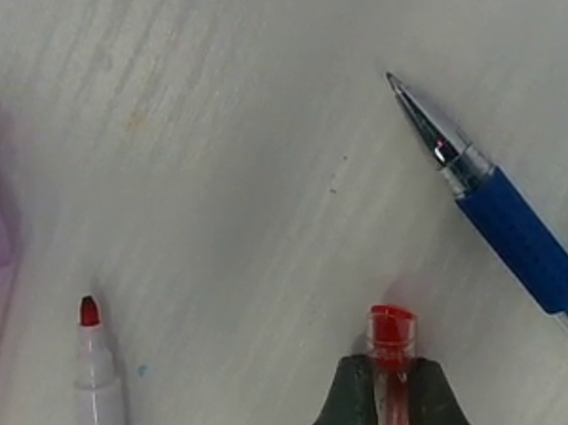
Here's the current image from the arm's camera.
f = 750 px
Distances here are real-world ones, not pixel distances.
Measure how far pixel column 424, row 194 and pixel column 466, row 351 are from each other.
Answer: roughly 3.3 cm
Camera distance of pixel column 73, row 90?
Answer: roughly 14.3 cm
how far between pixel column 202, row 281 and pixel column 350, row 88
Answer: roughly 4.6 cm
Less than 10 cm from the camera: is that where pixel column 424, row 194 is? (yes/no)
Answer: no
How far apart are pixel column 548, row 412 and pixel column 73, row 90 in real space, point to point?
Answer: roughly 11.1 cm
What's the z-distance of pixel column 466, row 351 from the camera?
Answer: roughly 14.5 cm
Pixel column 206, row 184: more than 6 cm from the lens or not? (yes/no)
Answer: yes
Give me the depth of pixel column 548, row 412.
Answer: roughly 14.6 cm
